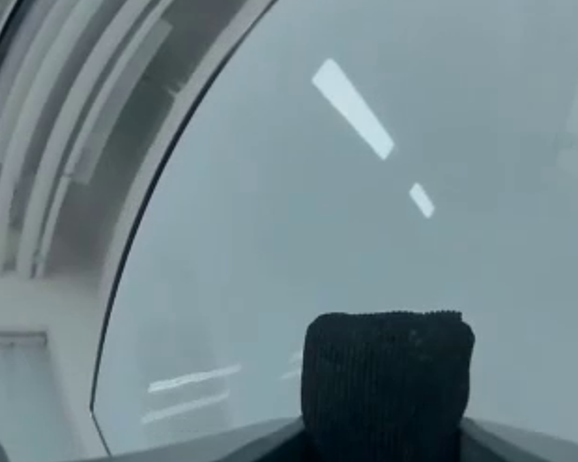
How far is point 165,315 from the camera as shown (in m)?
0.42

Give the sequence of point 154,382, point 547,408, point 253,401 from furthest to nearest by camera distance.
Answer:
point 154,382, point 253,401, point 547,408

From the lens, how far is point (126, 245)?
0.52 m

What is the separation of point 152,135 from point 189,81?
304mm

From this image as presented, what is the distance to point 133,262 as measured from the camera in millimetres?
529

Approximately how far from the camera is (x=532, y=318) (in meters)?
0.16

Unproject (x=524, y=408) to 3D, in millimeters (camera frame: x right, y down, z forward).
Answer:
(185, 144, 147)

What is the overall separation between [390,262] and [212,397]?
27.7 cm

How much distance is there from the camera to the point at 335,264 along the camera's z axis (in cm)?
27.7

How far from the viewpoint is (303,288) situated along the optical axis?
0.942 ft

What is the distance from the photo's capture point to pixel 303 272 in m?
0.29

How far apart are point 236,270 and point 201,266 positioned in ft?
0.24

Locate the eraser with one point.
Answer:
[388,384]

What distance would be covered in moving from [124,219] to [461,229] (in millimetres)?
1483

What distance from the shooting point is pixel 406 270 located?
23.6 cm

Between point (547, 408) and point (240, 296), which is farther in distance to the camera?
point (240, 296)

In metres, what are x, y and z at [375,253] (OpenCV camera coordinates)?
(0.080, 0.020, 0.258)

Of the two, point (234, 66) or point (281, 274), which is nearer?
point (281, 274)
